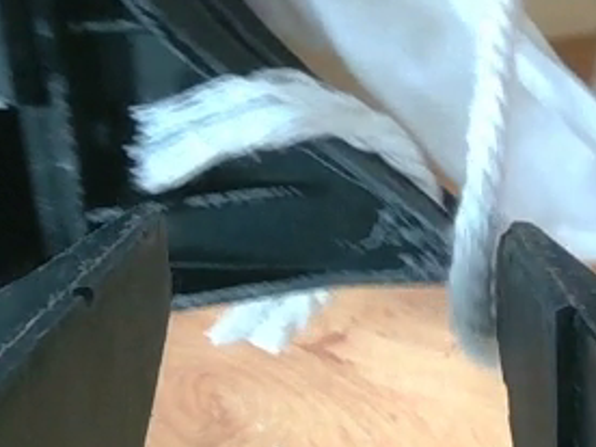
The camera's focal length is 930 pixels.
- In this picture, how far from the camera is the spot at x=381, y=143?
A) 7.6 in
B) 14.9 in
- A
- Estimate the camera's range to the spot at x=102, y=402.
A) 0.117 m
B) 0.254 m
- A
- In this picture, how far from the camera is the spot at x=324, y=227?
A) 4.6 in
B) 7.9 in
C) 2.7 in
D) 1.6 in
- B
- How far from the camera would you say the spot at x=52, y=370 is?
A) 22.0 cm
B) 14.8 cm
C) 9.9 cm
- C
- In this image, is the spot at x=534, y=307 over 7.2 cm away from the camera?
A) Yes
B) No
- A
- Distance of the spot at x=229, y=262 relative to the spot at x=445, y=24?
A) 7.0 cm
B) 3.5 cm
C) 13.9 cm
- A
